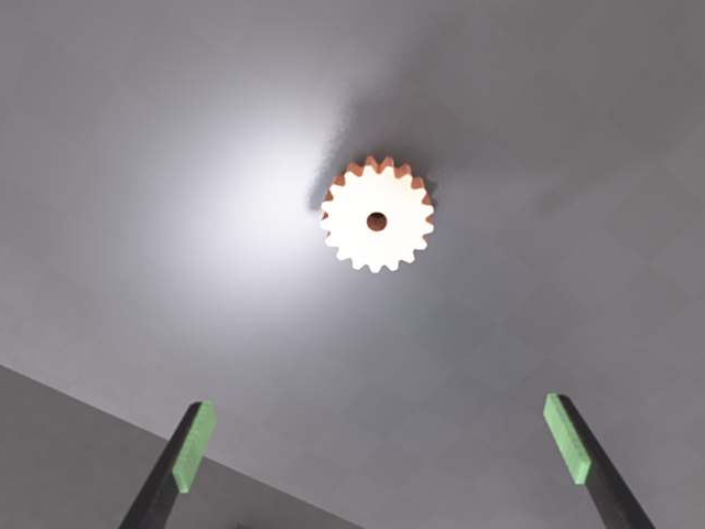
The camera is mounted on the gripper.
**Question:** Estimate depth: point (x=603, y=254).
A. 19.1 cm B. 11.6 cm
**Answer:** A

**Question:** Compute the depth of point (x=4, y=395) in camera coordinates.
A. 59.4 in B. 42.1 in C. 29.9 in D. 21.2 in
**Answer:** A

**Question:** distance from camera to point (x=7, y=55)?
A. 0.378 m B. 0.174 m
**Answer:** B

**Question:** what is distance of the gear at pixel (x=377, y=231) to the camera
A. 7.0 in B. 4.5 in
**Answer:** A

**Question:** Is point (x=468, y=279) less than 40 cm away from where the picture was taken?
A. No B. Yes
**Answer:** B

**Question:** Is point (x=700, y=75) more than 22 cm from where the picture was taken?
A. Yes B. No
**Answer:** B

